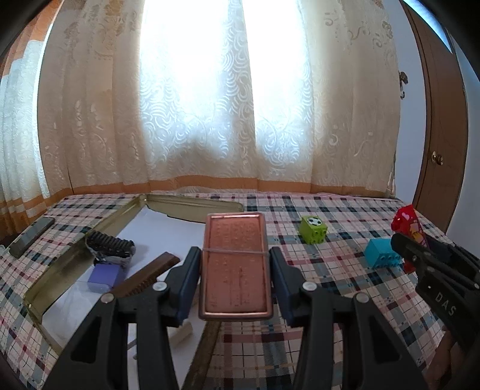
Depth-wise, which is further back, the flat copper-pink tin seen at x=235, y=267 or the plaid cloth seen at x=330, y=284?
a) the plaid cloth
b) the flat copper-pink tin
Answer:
a) the plaid cloth
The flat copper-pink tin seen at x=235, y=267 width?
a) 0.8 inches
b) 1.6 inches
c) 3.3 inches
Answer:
b) 1.6 inches
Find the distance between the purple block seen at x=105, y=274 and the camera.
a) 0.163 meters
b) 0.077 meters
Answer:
a) 0.163 meters
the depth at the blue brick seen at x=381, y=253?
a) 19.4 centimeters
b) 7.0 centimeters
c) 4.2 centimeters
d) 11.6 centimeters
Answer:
a) 19.4 centimeters
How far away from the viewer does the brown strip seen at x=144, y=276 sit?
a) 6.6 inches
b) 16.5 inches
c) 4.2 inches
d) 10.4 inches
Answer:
a) 6.6 inches
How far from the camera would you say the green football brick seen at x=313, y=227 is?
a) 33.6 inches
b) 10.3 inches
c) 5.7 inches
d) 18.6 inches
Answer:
b) 10.3 inches
